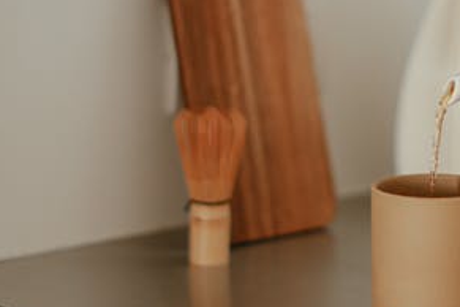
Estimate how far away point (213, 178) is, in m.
1.230
